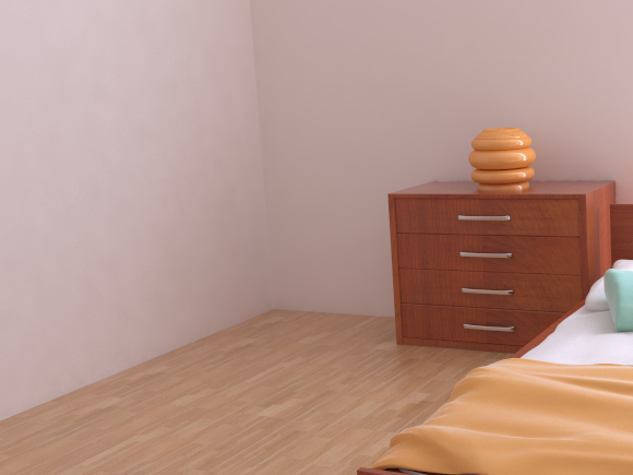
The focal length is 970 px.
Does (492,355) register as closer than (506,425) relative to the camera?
No

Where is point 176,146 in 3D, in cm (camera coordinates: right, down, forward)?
(-59, -38, 413)

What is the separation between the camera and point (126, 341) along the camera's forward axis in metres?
3.91

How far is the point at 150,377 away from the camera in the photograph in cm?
378

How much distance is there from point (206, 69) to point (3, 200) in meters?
1.23

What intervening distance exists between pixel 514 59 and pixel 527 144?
429mm

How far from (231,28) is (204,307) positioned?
126 cm

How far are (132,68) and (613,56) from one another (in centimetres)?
190

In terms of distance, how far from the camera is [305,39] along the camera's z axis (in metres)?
4.42

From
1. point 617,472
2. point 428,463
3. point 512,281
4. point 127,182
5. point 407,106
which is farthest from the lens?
point 407,106

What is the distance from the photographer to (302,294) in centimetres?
466

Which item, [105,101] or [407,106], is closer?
[105,101]

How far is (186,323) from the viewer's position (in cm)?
421

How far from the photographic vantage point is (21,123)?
3.44 meters

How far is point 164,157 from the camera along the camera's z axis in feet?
13.3

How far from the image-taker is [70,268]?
3654 millimetres

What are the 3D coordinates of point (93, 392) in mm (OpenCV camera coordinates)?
(-810, 565, 3643)

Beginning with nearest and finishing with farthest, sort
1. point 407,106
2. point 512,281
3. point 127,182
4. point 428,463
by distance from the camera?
point 428,463, point 512,281, point 127,182, point 407,106

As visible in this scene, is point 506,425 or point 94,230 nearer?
point 506,425

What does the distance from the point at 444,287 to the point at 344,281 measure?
0.81 meters

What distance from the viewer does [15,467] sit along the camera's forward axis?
116 inches

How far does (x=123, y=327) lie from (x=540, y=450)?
2349 mm

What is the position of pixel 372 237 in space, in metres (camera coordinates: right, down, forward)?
(0.26, 0.00, 4.41)
